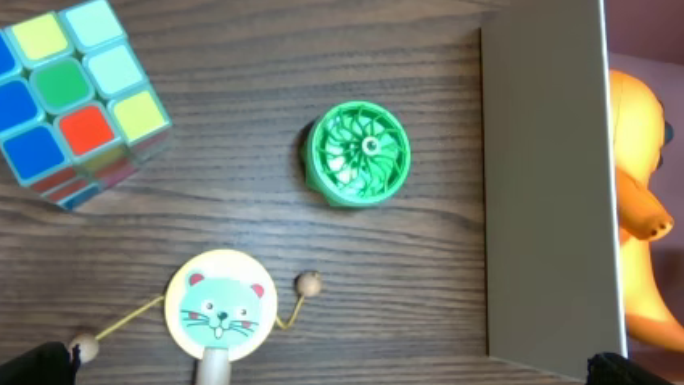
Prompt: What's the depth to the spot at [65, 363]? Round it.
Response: Roughly 9 cm.

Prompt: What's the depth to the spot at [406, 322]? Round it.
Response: Roughly 27 cm.

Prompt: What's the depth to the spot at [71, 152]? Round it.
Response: Roughly 18 cm.

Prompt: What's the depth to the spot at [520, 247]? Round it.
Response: Roughly 26 cm.

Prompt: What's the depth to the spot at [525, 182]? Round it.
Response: Roughly 26 cm.

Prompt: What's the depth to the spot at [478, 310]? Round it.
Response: Roughly 29 cm.

